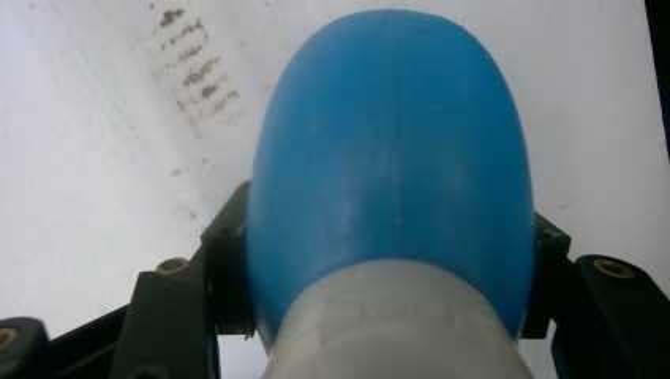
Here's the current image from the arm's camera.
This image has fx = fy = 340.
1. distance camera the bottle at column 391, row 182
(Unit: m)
0.066
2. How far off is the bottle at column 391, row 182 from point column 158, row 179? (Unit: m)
0.213
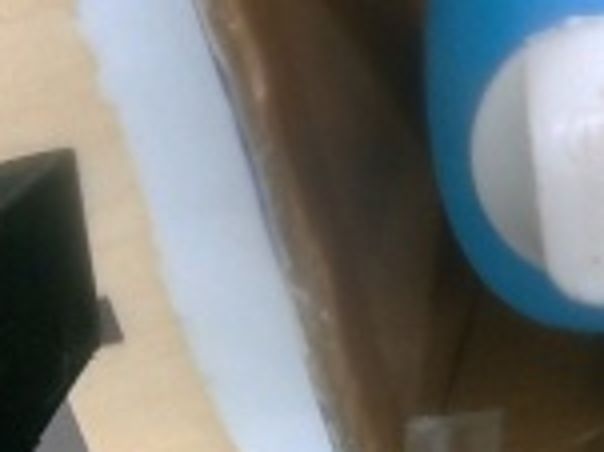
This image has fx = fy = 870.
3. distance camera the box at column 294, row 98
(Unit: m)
0.162
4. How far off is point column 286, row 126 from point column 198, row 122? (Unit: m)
0.190
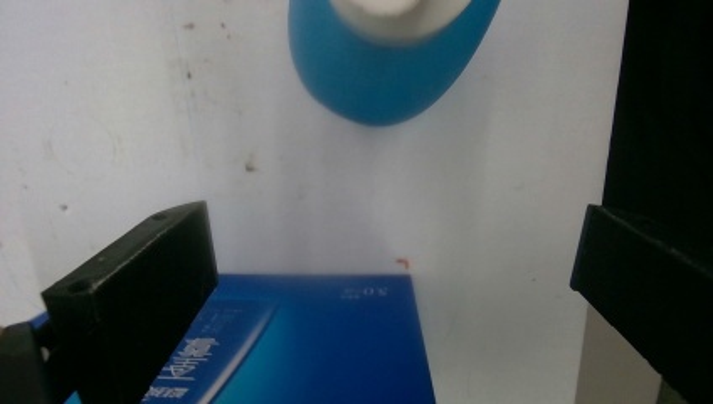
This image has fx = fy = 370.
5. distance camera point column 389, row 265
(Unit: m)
0.285
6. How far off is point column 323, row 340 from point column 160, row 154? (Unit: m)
0.183
